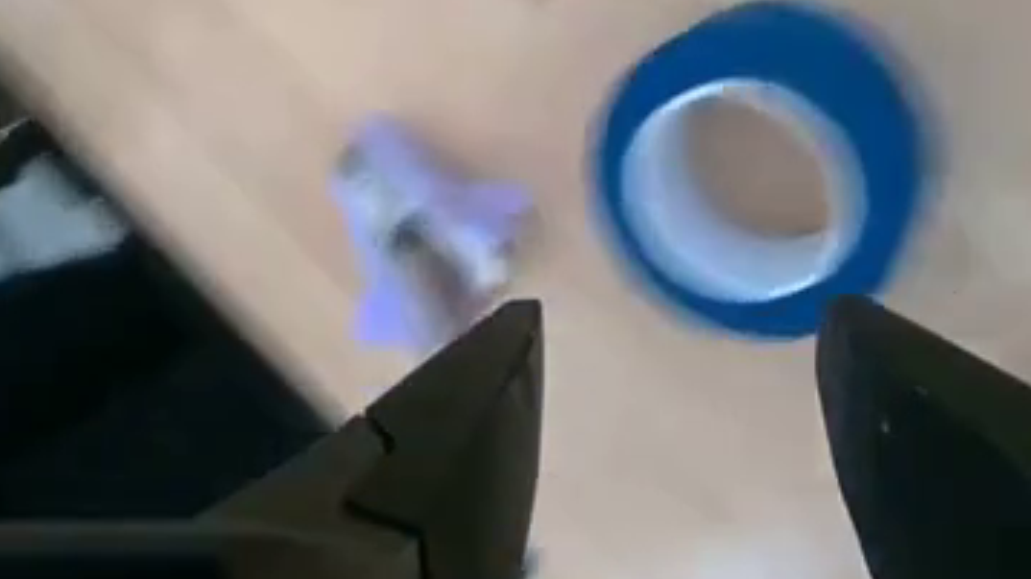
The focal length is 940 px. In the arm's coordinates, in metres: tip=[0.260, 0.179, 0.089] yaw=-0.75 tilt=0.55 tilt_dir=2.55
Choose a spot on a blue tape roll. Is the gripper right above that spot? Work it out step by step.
Blue tape roll: at (779, 53)
Where the gripper would land: (851, 139)
Error right in the picture: about -0.015 m
Error up in the picture: about 0.012 m
Picture right, in the arm's axes = (cos(yaw), sin(yaw)) = (cos(-0.75), sin(-0.75)) = (0.732, -0.682)
Picture up, in the arm's axes = (-sin(yaw), cos(yaw)) = (0.682, 0.732)
Move = error right * picture right + error up * picture up = -0.015 * (0.732, -0.682) + 0.012 * (0.682, 0.732) = (-0.003, 0.019) m
Target = tip + move = (0.260, 0.179) + (-0.003, 0.019) = (0.257, 0.198) m
Distance to move = sqrt((-0.003)^2 + 0.019^2) = 0.019 m
Lined up (within 0.02 m)? 0.019 < 0.02, so yes
